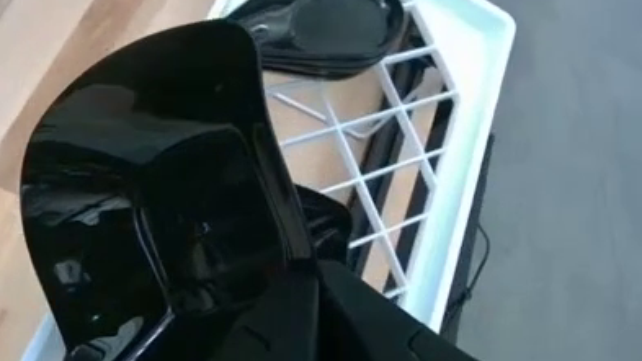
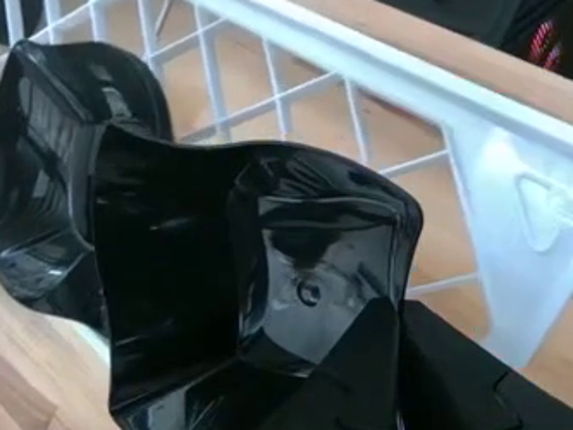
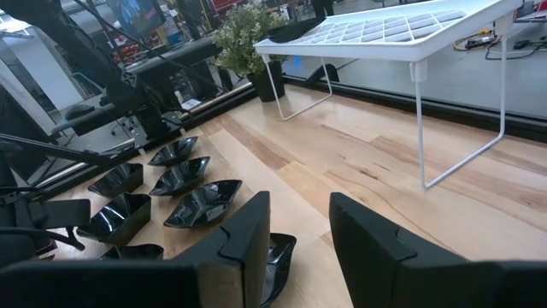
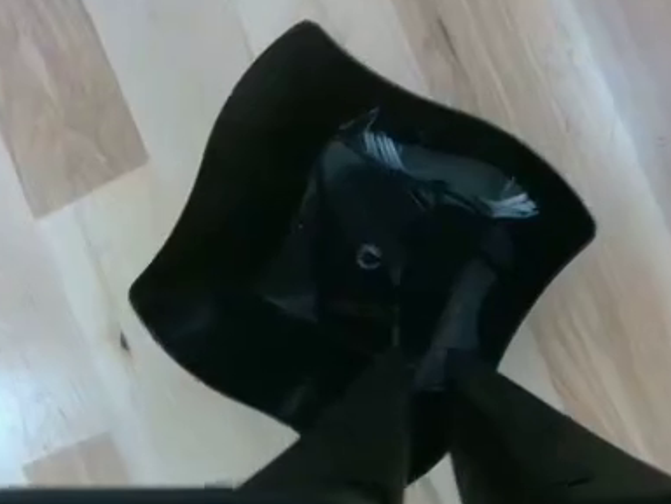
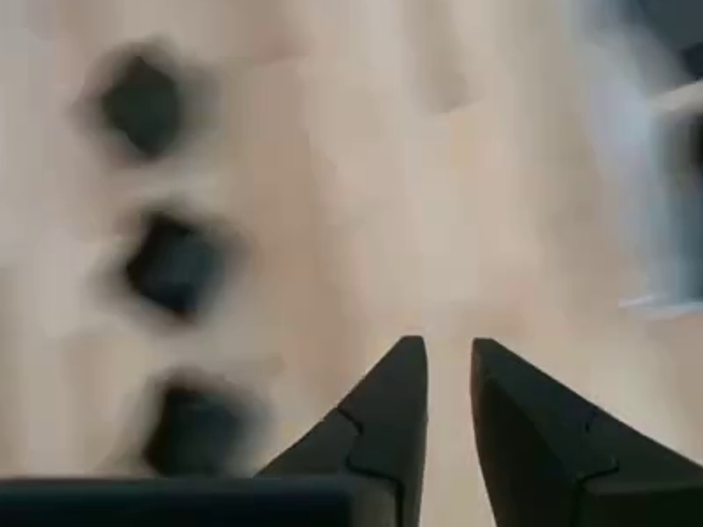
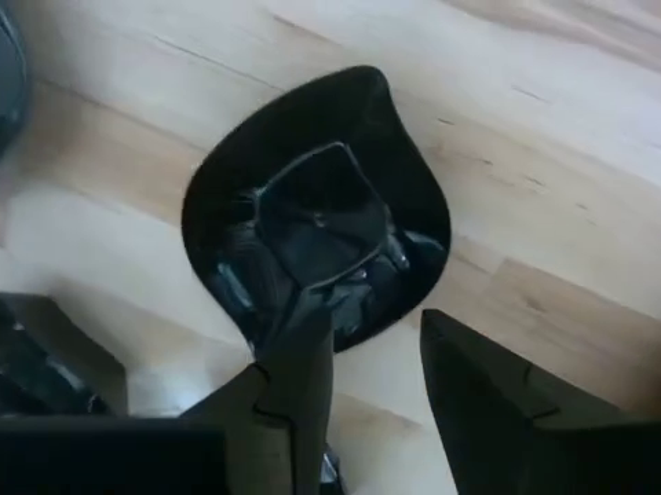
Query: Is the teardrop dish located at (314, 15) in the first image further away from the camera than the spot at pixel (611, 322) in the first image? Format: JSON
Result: {"value": false}
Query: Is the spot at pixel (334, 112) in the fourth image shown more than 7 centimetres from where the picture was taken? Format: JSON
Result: {"value": true}
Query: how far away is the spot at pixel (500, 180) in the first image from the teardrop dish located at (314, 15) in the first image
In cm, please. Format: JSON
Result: {"value_cm": 145}
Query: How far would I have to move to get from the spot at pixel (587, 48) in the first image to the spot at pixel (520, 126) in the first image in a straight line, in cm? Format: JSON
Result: {"value_cm": 48}
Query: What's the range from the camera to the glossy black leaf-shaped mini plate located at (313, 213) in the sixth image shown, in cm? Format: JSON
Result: {"value_cm": 15}
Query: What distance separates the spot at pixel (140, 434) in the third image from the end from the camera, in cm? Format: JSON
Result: {"value_cm": 19}
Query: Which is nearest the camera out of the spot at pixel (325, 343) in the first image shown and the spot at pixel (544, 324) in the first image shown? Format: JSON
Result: {"value": "spot at pixel (325, 343) in the first image shown"}
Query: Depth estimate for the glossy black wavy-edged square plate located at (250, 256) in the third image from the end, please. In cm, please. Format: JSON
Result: {"value_cm": 17}
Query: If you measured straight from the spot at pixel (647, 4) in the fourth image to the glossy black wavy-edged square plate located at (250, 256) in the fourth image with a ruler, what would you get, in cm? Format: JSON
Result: {"value_cm": 13}
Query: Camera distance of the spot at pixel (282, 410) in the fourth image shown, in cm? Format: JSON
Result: {"value_cm": 17}
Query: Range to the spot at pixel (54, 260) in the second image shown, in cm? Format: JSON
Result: {"value_cm": 21}
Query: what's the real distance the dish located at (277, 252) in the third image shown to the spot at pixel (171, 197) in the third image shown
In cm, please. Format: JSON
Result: {"value_cm": 25}
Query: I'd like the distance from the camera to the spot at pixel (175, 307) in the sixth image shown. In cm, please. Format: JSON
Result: {"value_cm": 20}
